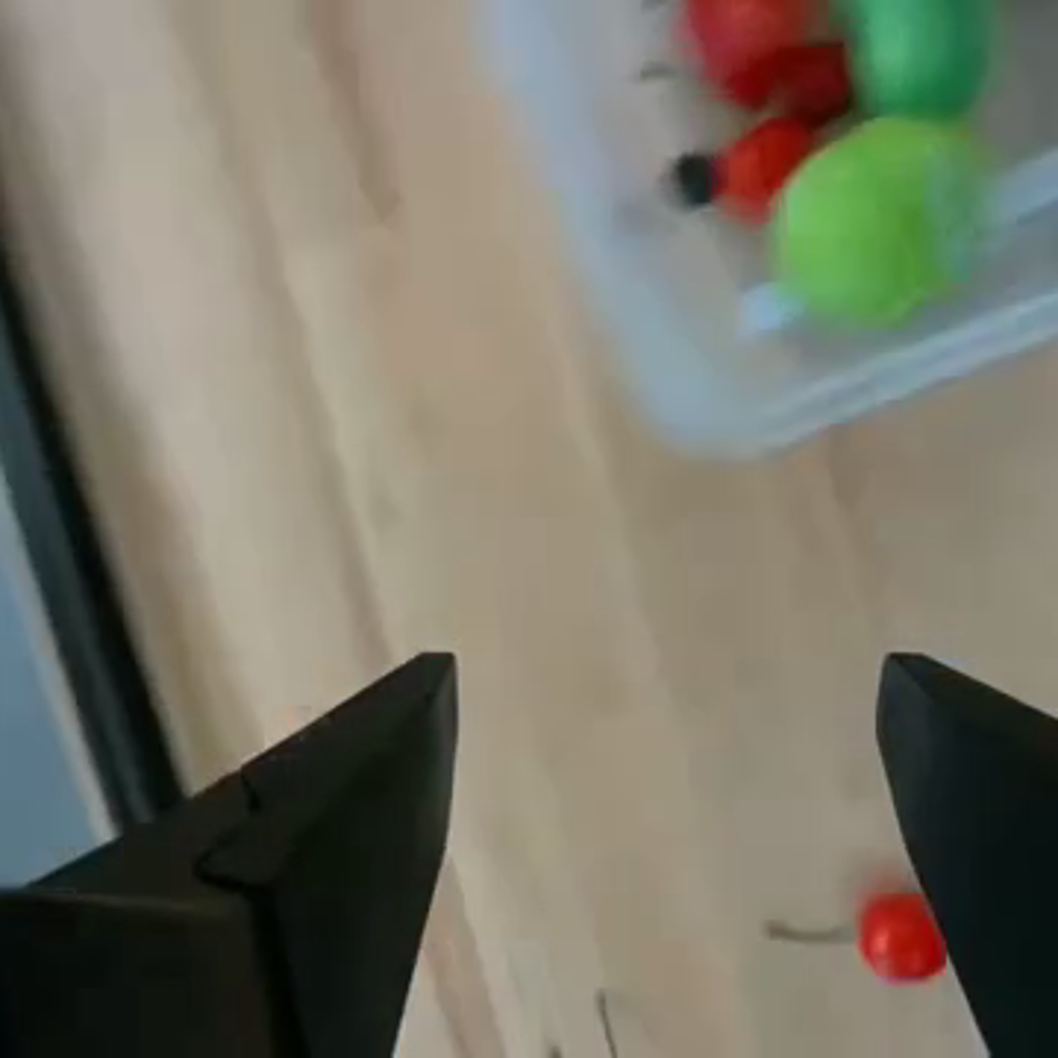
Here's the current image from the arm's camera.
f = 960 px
If a crop mistakenly cut the red cherry at pixel 897,930 out of the photo, which half was removed, left or right?
Right.
Assuming x increases rightward, does the green ball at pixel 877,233 have a smaller x-coordinate than the image's centre pixel?
No.
